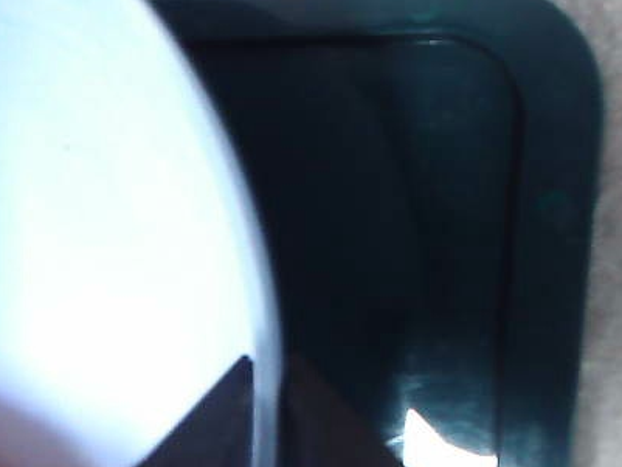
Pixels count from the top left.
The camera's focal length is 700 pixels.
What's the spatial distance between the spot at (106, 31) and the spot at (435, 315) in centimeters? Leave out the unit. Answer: 8.5
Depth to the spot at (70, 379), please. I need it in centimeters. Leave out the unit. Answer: 14.7
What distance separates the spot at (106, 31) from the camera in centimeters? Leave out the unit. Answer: 13.5
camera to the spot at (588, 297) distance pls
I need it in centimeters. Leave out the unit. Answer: 13.0
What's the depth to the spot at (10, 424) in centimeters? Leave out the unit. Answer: 14.9
